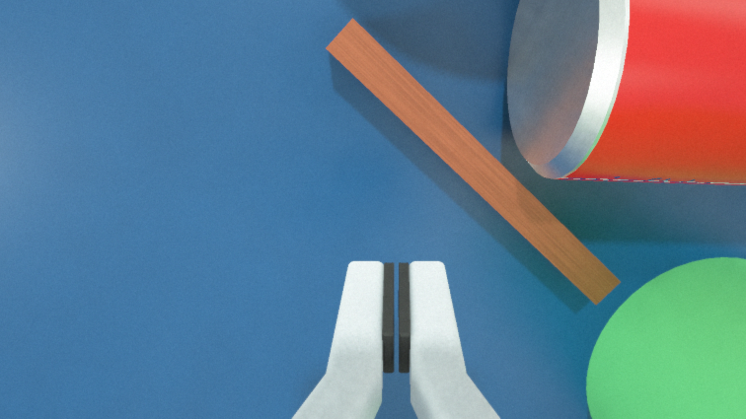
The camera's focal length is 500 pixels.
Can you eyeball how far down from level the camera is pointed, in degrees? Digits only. 73
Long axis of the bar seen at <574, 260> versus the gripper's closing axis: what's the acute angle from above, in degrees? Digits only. 44
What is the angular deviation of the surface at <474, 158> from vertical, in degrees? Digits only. 90
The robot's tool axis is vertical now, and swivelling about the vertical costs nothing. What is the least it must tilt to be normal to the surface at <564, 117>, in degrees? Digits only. 90
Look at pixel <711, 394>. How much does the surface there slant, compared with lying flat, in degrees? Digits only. 89
